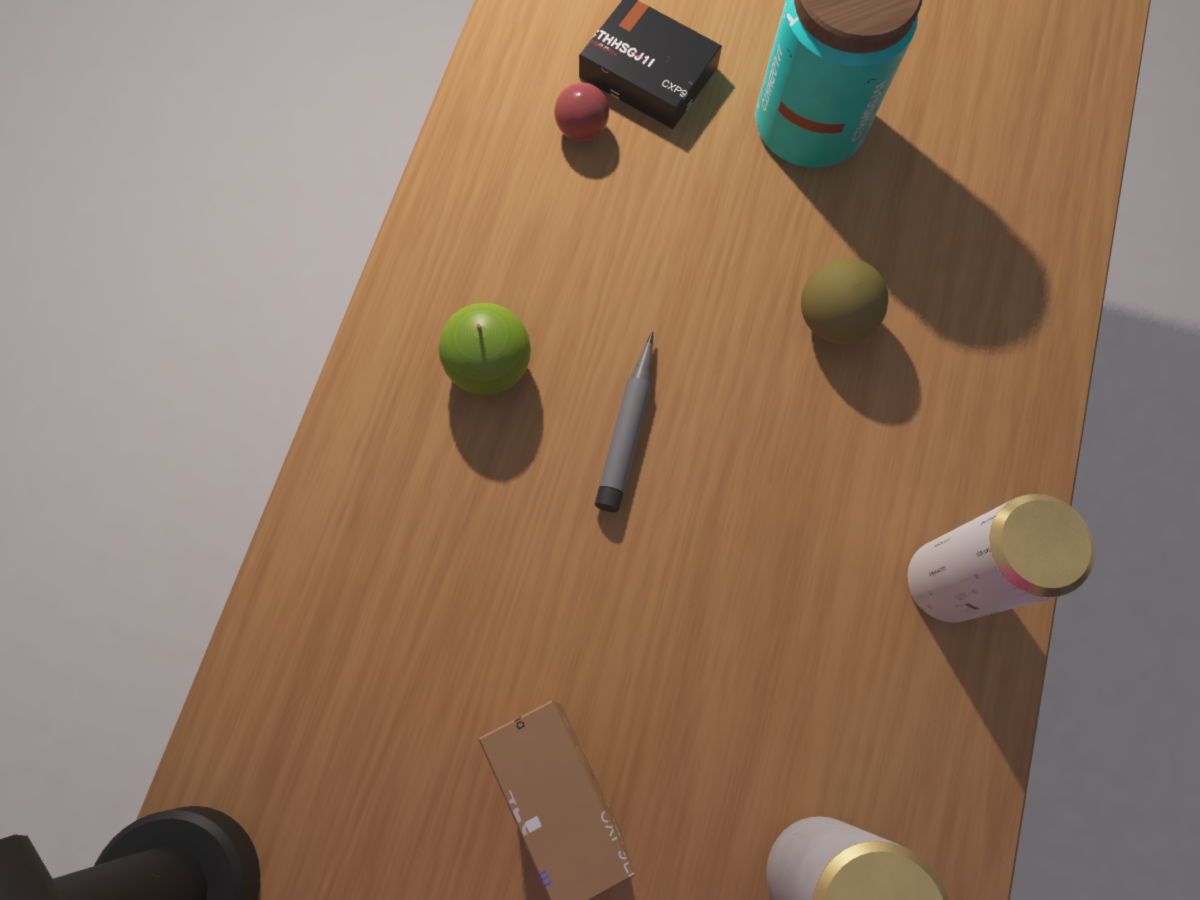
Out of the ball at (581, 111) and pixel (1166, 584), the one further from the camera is pixel (1166, 584).
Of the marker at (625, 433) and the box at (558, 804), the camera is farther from the marker.
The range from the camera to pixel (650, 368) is 618 mm.
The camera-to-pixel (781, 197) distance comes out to 668 mm.
